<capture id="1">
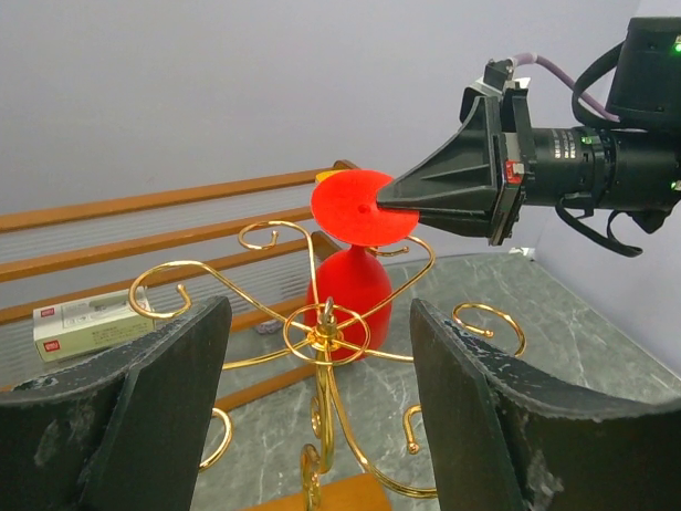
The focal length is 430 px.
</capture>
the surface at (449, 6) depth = 69.6 centimetres.
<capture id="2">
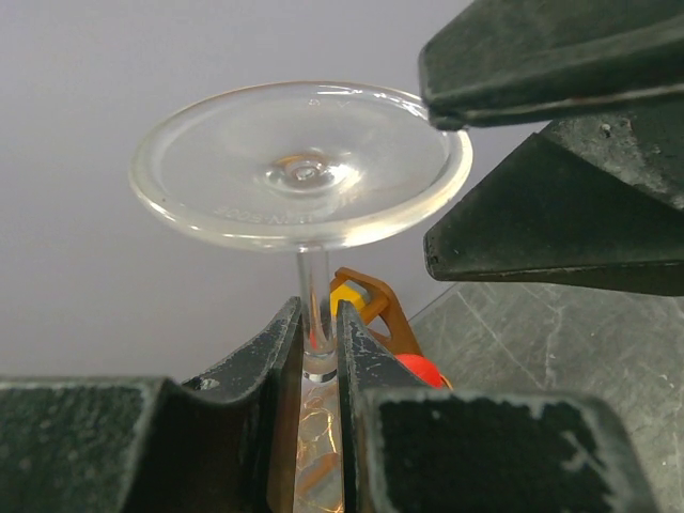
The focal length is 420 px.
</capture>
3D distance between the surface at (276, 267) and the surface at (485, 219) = 64.9 centimetres.
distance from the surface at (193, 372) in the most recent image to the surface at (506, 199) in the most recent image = 72.8 centimetres.
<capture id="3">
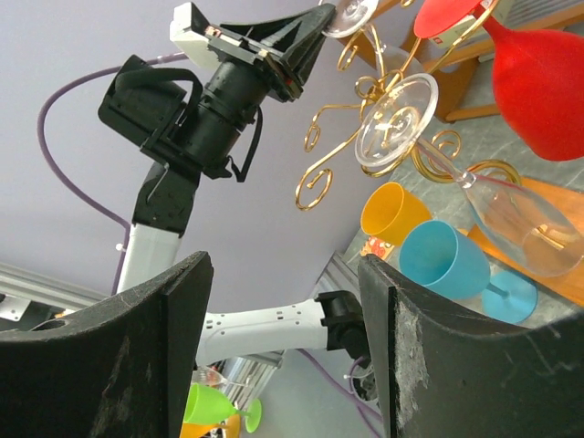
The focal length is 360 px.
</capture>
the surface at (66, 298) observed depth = 69.2 centimetres.
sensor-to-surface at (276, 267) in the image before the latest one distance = 73.0 centimetres.
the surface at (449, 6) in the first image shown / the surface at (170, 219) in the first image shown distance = 56.4 centimetres.
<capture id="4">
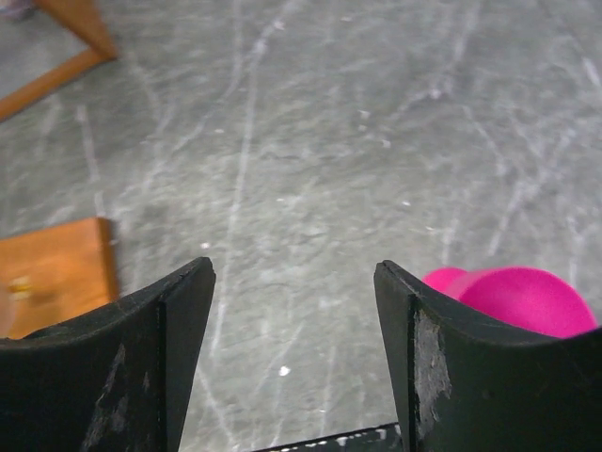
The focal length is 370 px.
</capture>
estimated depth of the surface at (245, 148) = 41.6 centimetres.
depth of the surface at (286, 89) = 41.7 centimetres.
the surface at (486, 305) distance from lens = 23.5 centimetres.
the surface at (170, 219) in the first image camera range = 45.7 centimetres.
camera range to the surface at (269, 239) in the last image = 40.2 centimetres.
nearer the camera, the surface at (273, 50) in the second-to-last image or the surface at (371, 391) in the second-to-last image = The surface at (273, 50) in the second-to-last image.
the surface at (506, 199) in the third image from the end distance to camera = 10.0 centimetres.
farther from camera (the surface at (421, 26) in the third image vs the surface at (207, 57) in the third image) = The surface at (207, 57) in the third image.
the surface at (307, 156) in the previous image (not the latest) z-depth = 77.2 centimetres.
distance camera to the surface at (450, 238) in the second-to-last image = 43.0 centimetres.
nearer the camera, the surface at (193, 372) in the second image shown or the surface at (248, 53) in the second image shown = The surface at (248, 53) in the second image shown.
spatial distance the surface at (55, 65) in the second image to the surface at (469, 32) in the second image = 59.7 centimetres.
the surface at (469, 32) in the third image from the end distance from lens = 6.3 centimetres.
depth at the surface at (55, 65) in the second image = 49.5 centimetres.
